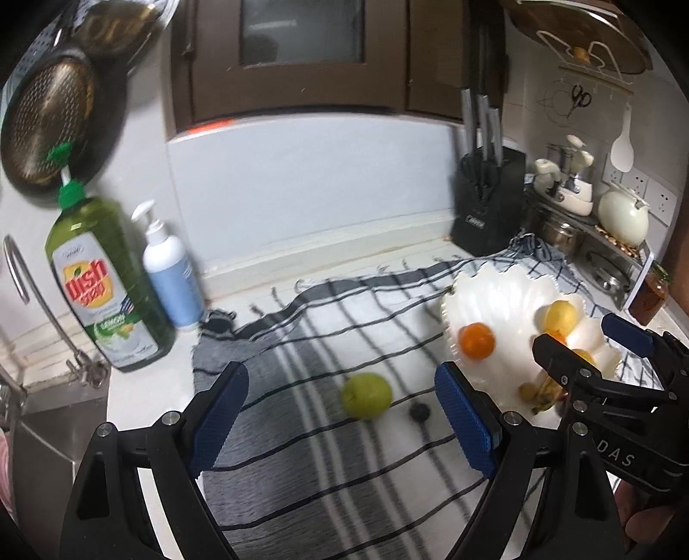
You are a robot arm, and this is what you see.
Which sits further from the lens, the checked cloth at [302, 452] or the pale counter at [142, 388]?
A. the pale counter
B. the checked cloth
A.
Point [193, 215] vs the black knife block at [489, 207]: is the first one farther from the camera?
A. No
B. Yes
A.
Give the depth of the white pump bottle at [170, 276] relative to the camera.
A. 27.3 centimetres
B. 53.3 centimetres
A.
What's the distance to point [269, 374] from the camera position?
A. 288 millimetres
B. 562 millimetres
A.
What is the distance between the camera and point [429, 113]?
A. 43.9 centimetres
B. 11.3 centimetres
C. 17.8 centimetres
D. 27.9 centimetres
A.
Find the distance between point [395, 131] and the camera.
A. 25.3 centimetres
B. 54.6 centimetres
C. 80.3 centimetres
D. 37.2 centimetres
D.
